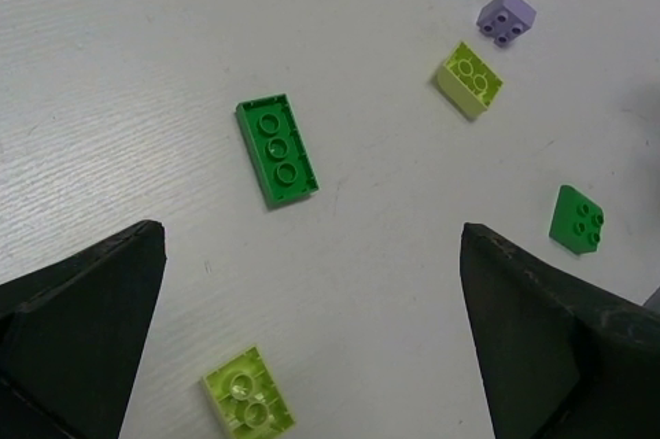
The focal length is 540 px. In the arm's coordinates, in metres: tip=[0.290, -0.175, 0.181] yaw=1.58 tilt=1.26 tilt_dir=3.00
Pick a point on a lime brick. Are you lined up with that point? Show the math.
Lime brick: at (251, 409)
Spot straight below the gripper: (184, 296)
Error right in the picture ≈ 0.036 m
Error up in the picture ≈ -0.057 m
Picture right, in the arm's axes = (cos(yaw), sin(yaw)) = (cos(1.58), sin(1.58)) = (-0.009, 1.000)
Picture up, in the arm's axes = (-sin(yaw), cos(yaw)) = (-1.000, -0.009)
Move = error right × picture right + error up × picture up = 0.036 × (-0.009, 1.000) + (-0.057) × (-1.000, -0.009) = (0.057, 0.037) m
Goal = tip + move = (0.290, -0.175) + (0.057, 0.037) = (0.347, -0.138) m
Distance to move = √(0.057² + 0.037²) = 0.068 m
Lined up (within 0.02 m)? 0.068 ≥ 0.02, so no
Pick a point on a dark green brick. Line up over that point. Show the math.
Dark green brick: at (270, 131)
Spot straight below the gripper: (184, 296)
Error right in the picture ≈ 0.039 m
Error up in the picture ≈ 0.099 m
Picture right, in the arm's axes = (cos(yaw), sin(yaw)) = (cos(1.58), sin(1.58)) = (-0.009, 1.000)
Picture up, in the arm's axes = (-sin(yaw), cos(yaw)) = (-1.000, -0.009)
Move = error right × picture right + error up × picture up = 0.039 × (-0.009, 1.000) + 0.099 × (-1.000, -0.009) = (-0.099, 0.038) m
Goal = tip + move = (0.290, -0.175) + (-0.099, 0.038) = (0.191, -0.137) m
Distance to move = √((-0.099)² + 0.038²) = 0.106 m
Lined up to begin with (within 0.02 m)? 0.106 ≥ 0.02, so no
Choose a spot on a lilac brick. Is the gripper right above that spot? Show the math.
Lilac brick: at (508, 17)
Spot straight below the gripper: (184, 296)
Error right in the picture ≈ 0.222 m
Error up in the picture ≈ 0.224 m
Picture right, in the arm's axes = (cos(yaw), sin(yaw)) = (cos(1.58), sin(1.58)) = (-0.009, 1.000)
Picture up, in the arm's axes = (-sin(yaw), cos(yaw)) = (-1.000, -0.009)
Move = error right × picture right + error up × picture up = 0.222 × (-0.009, 1.000) + 0.224 × (-1.000, -0.009) = (-0.226, 0.220) m
Goal = tip + move = (0.290, -0.175) + (-0.226, 0.220) = (0.064, 0.045) m
Distance to move = √((-0.226)² + 0.220²) = 0.315 m
Lined up (within 0.02 m)? 0.315 ≥ 0.02, so no
